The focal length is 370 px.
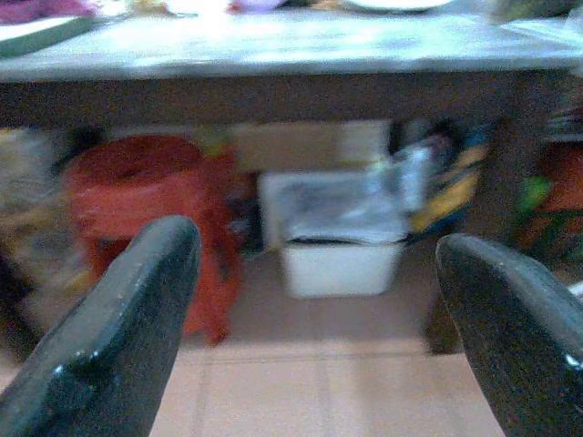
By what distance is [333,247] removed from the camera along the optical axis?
91.2cm

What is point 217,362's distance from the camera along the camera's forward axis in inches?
35.39

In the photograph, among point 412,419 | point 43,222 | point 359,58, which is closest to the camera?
point 359,58

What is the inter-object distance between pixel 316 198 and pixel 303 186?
0.069 metres

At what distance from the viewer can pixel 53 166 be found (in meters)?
1.043

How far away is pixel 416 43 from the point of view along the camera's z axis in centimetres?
49.6

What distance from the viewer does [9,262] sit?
0.855m

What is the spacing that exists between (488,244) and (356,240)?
822mm

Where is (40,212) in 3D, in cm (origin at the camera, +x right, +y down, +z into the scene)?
(-63.7, -1.3, 92.4)

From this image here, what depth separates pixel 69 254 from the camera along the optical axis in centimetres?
101.1

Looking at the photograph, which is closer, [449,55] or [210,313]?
[449,55]

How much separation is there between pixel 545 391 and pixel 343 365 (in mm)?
893

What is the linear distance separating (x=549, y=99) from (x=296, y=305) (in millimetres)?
746

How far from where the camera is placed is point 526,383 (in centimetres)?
6.7

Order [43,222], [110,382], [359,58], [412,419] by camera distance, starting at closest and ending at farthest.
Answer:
[110,382] → [359,58] → [412,419] → [43,222]

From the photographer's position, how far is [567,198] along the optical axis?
0.964m

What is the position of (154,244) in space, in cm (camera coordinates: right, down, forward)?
(-3.0, 0.6, 7.8)

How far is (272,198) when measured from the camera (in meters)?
1.085

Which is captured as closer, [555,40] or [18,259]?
[555,40]

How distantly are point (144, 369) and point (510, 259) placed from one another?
76 mm

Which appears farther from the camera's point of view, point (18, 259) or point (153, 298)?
point (18, 259)

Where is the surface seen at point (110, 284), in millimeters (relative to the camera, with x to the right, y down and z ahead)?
(-33, 12, 66)

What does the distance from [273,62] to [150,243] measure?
415 mm
